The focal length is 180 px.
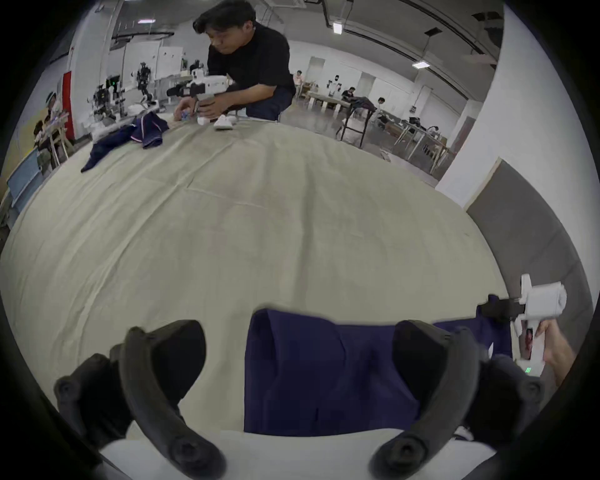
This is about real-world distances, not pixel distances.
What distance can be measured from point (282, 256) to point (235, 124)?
578 mm

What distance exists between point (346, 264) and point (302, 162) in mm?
288

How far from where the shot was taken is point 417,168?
2.841m

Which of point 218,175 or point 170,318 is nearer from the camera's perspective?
point 170,318

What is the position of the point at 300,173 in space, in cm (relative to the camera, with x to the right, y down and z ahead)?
(0.0, -14.5, 36.7)

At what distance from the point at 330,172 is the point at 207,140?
340 millimetres

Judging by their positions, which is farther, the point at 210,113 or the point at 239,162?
the point at 210,113

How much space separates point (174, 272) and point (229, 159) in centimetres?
27.8

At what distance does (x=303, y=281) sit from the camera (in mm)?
205

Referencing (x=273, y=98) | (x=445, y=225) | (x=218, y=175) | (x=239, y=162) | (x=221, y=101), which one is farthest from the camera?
(x=273, y=98)

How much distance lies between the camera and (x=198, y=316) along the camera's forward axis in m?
0.149

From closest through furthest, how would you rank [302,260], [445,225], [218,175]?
[302,260] < [218,175] < [445,225]

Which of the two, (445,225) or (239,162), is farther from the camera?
(445,225)

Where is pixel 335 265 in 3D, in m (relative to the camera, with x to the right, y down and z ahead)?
(0.046, 0.033, 0.232)

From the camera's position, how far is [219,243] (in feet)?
0.681

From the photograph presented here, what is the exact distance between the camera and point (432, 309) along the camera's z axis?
223mm

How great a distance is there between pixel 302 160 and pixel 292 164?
1.73 inches

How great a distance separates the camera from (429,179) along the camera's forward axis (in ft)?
8.604

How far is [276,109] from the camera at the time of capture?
2.514 feet

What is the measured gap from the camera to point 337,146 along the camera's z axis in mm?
582

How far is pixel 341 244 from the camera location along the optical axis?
25.9 centimetres

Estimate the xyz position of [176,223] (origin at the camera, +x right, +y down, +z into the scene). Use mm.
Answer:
(-172, -23, 208)

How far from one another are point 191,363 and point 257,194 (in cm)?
26.2
